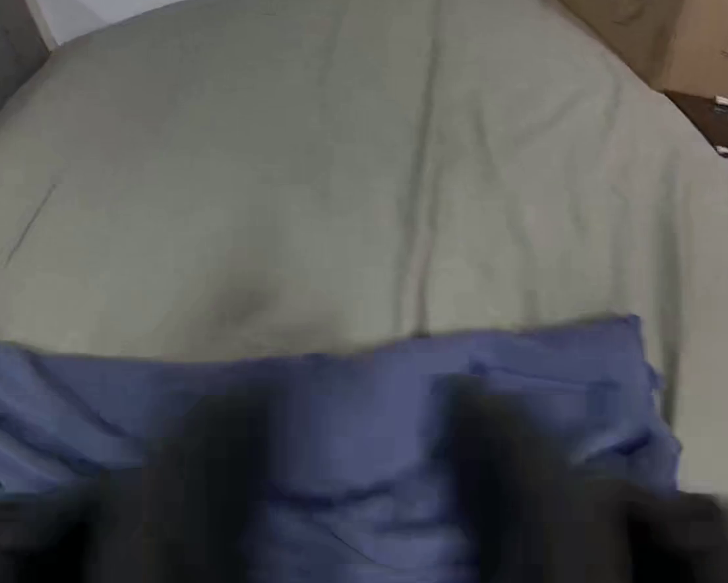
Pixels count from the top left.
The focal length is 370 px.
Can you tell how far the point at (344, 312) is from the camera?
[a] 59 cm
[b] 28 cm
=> b
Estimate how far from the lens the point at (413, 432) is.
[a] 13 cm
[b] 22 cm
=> b
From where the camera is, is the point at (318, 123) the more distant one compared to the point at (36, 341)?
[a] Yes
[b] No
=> a
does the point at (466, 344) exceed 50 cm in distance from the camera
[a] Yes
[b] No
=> b
